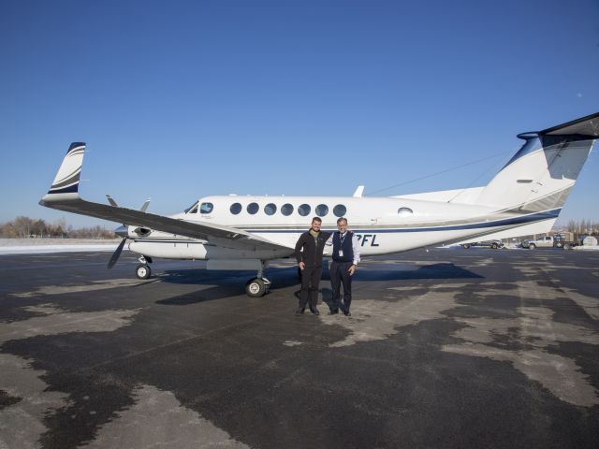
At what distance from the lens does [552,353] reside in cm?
557

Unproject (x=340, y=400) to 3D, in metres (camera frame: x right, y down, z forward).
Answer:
(0.43, 1.86, 3.93)

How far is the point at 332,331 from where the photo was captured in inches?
267

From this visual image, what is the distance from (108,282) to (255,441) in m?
12.3

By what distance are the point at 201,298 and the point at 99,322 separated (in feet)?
9.99

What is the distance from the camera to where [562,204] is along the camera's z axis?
36.9 feet

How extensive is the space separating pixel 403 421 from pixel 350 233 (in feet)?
16.1

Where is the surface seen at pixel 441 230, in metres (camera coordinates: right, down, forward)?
(4.46, 0.19, 11.73)

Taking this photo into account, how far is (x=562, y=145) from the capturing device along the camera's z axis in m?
11.1

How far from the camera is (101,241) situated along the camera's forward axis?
231ft

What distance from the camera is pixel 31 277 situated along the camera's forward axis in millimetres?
15055

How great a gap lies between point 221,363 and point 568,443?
3.87 m

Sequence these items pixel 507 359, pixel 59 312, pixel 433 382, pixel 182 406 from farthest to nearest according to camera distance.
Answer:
pixel 59 312
pixel 507 359
pixel 433 382
pixel 182 406

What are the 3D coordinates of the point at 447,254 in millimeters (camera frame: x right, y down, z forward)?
(14033, 2877, 35281)

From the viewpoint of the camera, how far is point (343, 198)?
40.4 ft

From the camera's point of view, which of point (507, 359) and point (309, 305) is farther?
point (309, 305)

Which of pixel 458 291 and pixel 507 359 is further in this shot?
pixel 458 291

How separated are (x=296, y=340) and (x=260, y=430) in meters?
2.91

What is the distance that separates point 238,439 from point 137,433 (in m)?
0.90

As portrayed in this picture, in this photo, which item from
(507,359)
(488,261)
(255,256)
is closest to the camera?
(507,359)

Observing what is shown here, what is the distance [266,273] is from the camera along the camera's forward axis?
681 inches

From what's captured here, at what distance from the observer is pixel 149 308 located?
29.0ft

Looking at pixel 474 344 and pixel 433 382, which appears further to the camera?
pixel 474 344
